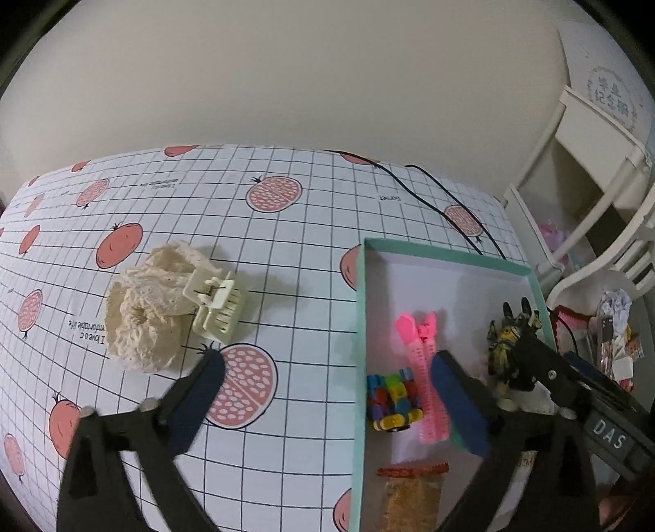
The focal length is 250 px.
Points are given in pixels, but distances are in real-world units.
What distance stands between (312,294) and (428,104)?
370mm

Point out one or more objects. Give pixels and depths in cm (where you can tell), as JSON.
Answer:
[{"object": "checked cloth", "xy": [287, 254], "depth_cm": 24.2}, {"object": "grey label", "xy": [608, 435]}, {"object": "wall sign", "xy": [613, 100]}]

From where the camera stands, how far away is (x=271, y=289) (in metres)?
0.220

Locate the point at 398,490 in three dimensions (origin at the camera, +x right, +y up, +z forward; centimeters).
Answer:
(4.9, -14.5, 12.6)

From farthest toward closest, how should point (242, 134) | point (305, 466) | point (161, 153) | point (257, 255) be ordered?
point (242, 134) → point (161, 153) → point (257, 255) → point (305, 466)

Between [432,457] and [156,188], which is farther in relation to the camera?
[156,188]

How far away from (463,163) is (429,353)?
411 mm

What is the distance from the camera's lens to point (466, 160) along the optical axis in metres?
0.396

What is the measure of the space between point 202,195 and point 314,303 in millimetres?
197

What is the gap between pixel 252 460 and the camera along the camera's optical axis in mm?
144

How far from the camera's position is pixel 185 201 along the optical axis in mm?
262

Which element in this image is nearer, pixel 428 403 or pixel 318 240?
pixel 428 403

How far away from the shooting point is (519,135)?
318mm

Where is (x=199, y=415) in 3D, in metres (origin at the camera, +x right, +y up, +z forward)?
(-0.047, -0.049, 0.074)

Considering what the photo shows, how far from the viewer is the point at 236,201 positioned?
0.271m

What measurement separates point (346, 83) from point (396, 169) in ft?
0.540

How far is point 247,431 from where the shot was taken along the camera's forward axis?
15.6 cm

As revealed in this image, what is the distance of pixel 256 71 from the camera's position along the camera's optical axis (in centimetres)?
28.2
